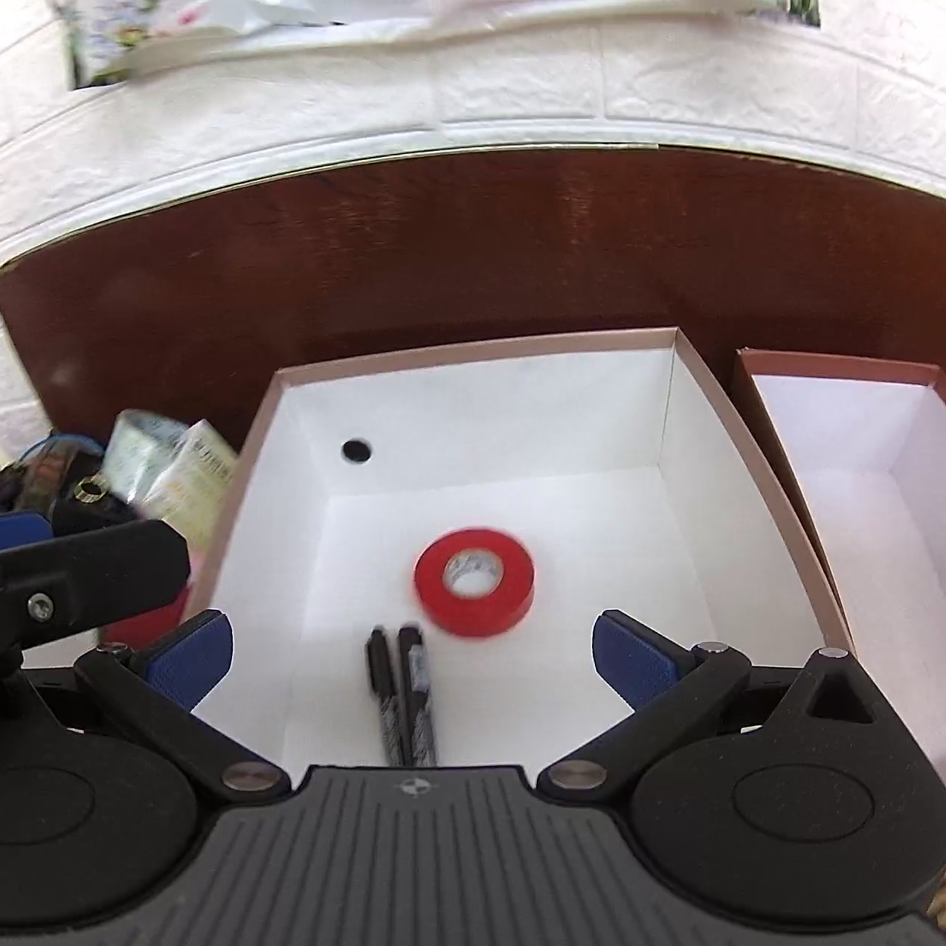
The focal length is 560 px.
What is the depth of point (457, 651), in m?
0.33
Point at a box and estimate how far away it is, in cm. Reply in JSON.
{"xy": [605, 450], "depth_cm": 39.4}
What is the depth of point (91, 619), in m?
0.10
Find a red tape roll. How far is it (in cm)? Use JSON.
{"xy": [472, 581], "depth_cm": 34.6}
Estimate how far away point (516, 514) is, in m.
0.40
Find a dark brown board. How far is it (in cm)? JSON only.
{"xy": [175, 309], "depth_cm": 35.9}
